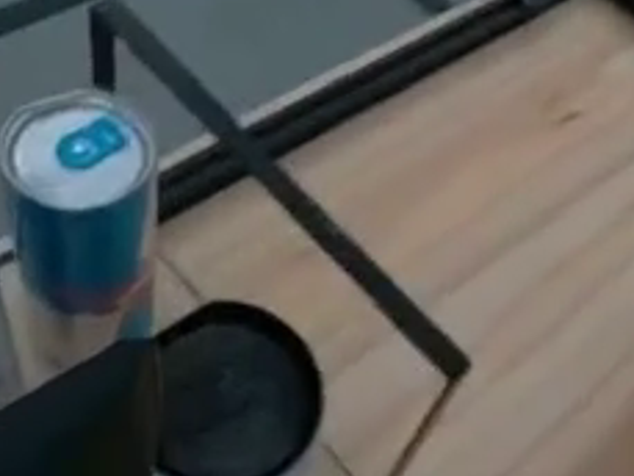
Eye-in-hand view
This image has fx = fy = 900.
**What's the distance from my viewpoint to the spot at <125, 286>? (in cm) Roughly is fine. Number only.**
35

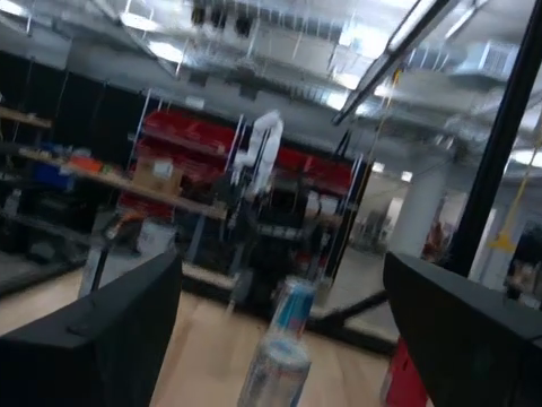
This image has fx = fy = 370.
**What's the distance from my viewpoint to the spot at <103, 27>? (in cm) Roughly is fine. Number only.**
444

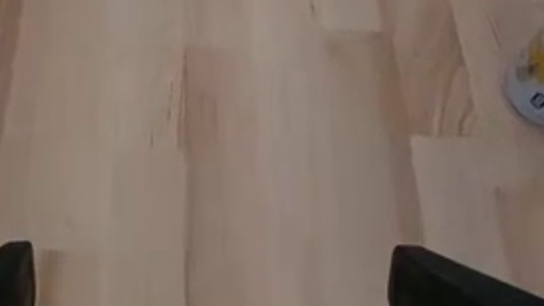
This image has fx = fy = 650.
**What's the distance from my viewpoint to the spot at <372, 239>? (in cm) Roughly is fine. Number only.**
39

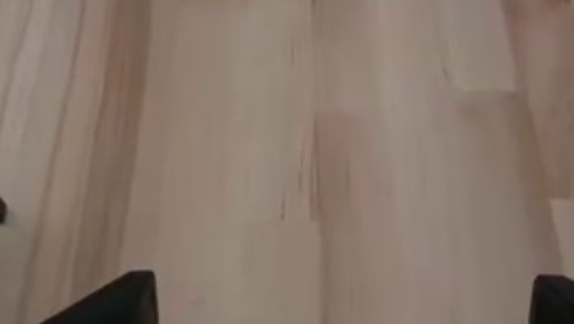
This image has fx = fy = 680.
**What's the distance from my viewpoint to the spot at <17, 318>? (in cm) Roughly is fine. Number only.**
37

